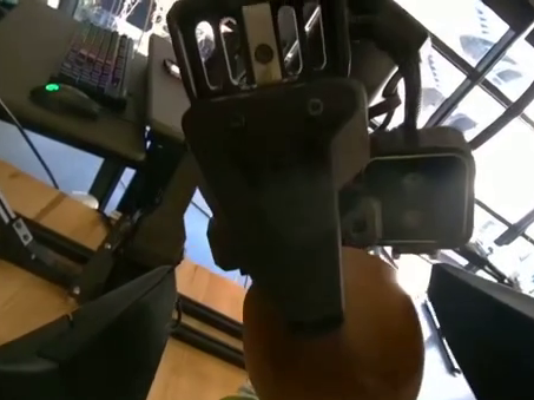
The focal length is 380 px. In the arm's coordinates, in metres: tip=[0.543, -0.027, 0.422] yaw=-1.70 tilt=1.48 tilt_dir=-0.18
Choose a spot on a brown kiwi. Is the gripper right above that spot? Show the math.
Brown kiwi: at (362, 342)
Going straight down, the gripper lands: below the picture
Error right in the picture ~ 0.008 m
Error up in the picture ~ -0.025 m, after correcting for the viewing angle (in raw pixels, the point is above the landing spot)
Picture right, in the arm's axes = (cos(yaw), sin(yaw)) = (cos(-1.70), sin(-1.70)) = (-0.129, -0.992)
Picture up, in the arm's axes = (-sin(yaw), cos(yaw)) = (0.992, -0.129)
Move = error right * picture right + error up * picture up = 0.008 * (-0.129, -0.992) + (-0.025) * (0.992, -0.129) = (-0.026, -0.005) m
Target = tip + move = (0.543, -0.027) + (-0.026, -0.005) = (0.517, -0.032) m
Distance to move = sqrt((-0.026)**2 + (-0.005)**2) = 0.026 m
Lined up (within 0.02 m)? 0.026 >= 0.02, so no
